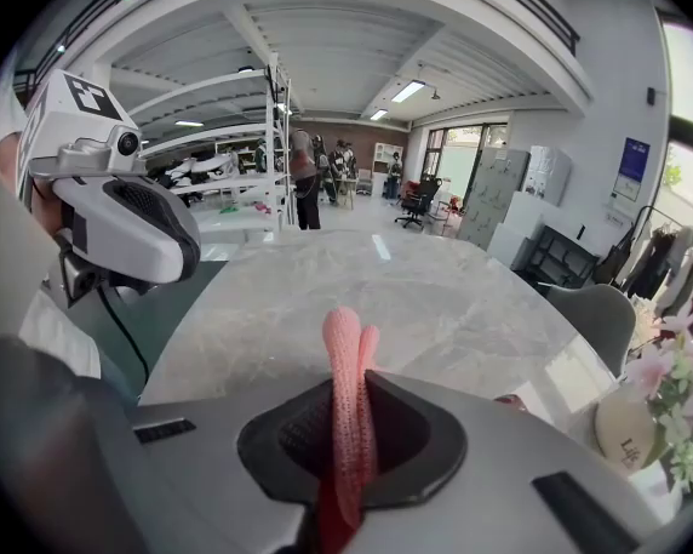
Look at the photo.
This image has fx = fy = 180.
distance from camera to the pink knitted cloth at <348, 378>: 8.3 cm
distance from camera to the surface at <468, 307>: 25.3 cm
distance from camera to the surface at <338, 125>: 454.5 cm
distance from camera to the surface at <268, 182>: 133.7 cm
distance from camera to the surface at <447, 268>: 35.0 cm
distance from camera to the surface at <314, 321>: 21.8 cm
